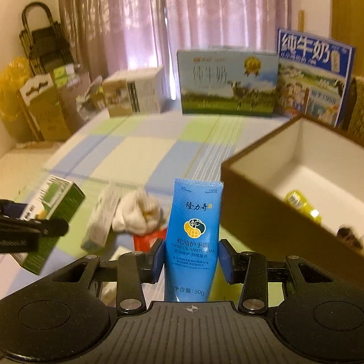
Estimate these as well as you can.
closer one (the white crumpled cloth @ (136, 213), the spot at pixel (283, 240)) = the spot at pixel (283, 240)
the spot at pixel (261, 275) distance to camera = 7.1 cm
camera-nearest of the pale slim carton @ (103, 221) and the blue hand cream tube @ (194, 224) = the blue hand cream tube
